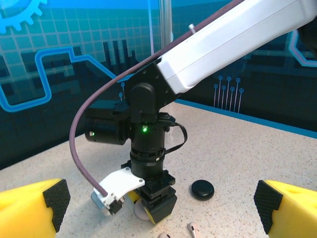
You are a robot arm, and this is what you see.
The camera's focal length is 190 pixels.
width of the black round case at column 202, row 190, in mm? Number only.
50
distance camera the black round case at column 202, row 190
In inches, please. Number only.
15.8
